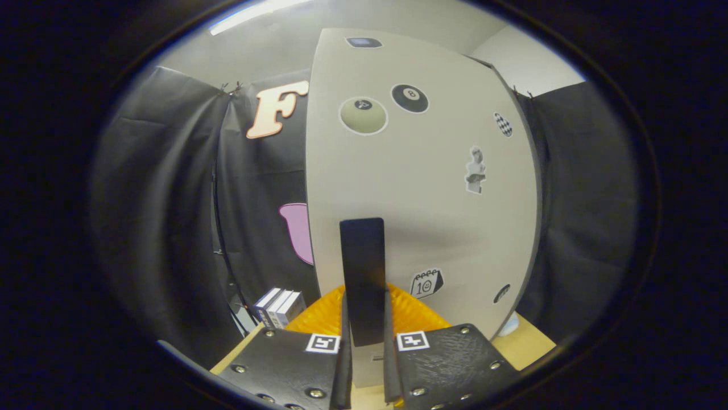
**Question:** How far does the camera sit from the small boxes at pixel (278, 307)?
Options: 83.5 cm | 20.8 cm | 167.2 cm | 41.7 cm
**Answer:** 41.7 cm

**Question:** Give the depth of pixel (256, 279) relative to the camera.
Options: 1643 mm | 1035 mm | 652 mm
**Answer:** 652 mm

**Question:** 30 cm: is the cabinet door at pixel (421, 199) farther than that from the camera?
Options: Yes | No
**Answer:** No

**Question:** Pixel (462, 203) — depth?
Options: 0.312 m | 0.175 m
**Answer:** 0.175 m

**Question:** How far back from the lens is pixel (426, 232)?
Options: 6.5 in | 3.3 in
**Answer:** 6.5 in

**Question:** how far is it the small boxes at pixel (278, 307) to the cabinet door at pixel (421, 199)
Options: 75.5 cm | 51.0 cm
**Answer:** 51.0 cm

